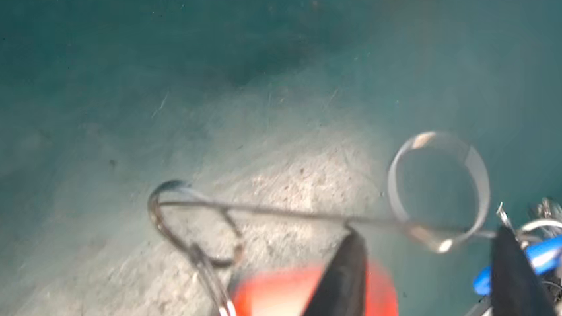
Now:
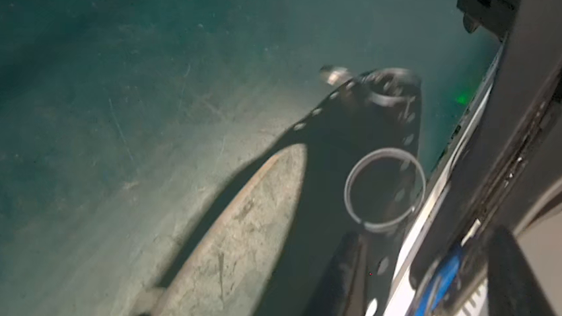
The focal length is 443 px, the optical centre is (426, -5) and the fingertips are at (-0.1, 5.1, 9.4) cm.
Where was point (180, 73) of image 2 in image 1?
[327, 94]
